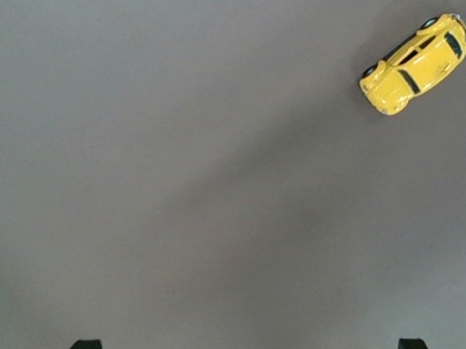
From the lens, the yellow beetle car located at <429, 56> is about 44 cm away.
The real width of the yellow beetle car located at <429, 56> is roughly 5 cm.
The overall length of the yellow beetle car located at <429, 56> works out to 11 cm.
